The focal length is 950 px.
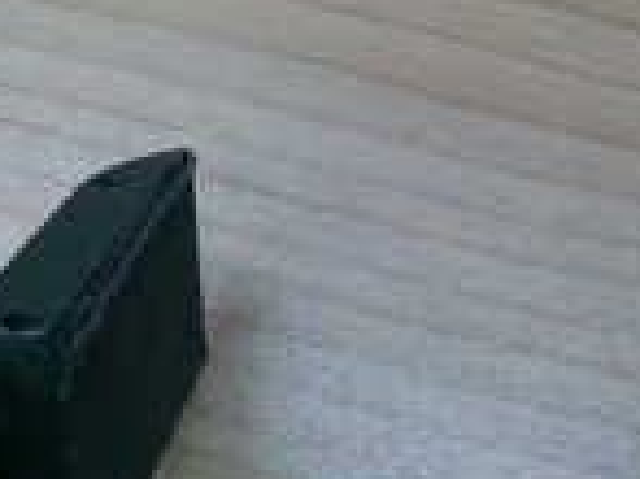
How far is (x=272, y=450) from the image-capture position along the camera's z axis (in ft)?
0.34

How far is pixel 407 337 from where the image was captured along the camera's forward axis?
10.6 cm

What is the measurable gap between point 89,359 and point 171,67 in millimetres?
64

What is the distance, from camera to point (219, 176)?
0.12 metres

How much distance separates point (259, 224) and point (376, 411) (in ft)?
0.09

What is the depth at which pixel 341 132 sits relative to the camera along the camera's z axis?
4.63 inches

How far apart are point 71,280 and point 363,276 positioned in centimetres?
4.6

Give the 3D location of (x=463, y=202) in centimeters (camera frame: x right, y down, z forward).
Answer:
(1.7, -0.4, 11.2)

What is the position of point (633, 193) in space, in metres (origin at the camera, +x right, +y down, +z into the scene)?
(0.038, -0.005, 0.111)

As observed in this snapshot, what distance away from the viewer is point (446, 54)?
0.12 metres

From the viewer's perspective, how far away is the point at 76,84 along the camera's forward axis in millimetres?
124

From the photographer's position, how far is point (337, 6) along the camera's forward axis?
0.13 m

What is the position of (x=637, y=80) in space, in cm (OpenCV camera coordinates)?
(4.1, -2.0, 11.7)

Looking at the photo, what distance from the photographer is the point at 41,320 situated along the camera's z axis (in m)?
0.07

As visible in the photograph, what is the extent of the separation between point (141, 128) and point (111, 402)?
55mm

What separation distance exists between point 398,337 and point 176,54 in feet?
0.16

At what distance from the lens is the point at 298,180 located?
116mm
